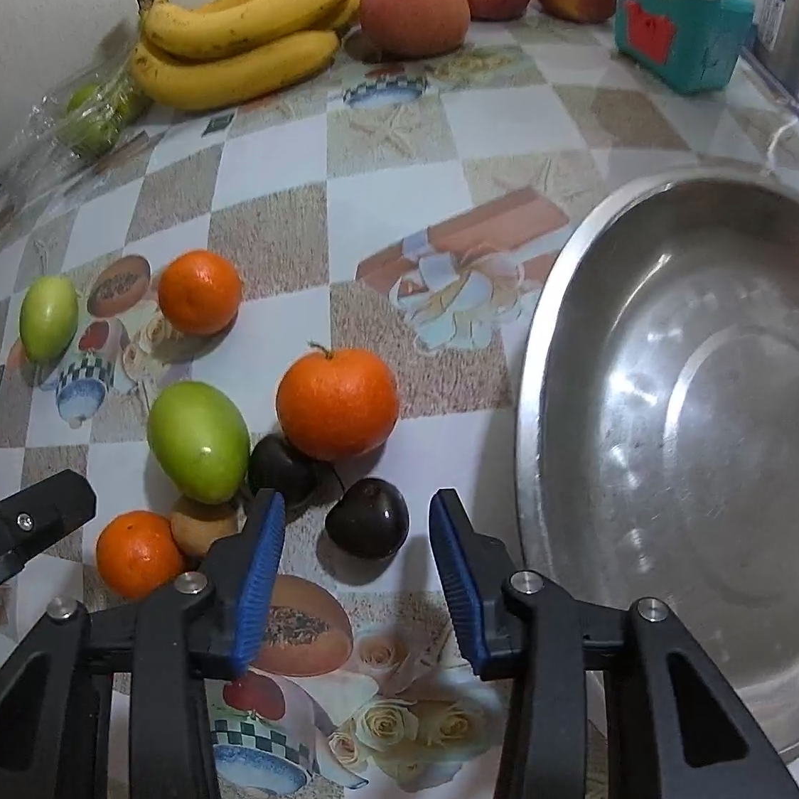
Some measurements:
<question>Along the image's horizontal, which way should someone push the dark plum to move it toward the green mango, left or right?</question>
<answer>left</answer>
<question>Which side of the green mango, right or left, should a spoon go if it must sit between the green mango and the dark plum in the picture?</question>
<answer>right</answer>
